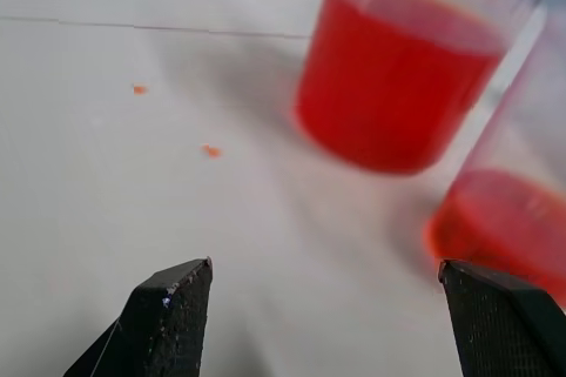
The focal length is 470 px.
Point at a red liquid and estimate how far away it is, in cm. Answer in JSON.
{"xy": [399, 64], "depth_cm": 19.7}
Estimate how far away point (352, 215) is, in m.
0.214
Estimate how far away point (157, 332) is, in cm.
7.0
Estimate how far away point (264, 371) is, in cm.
13.8
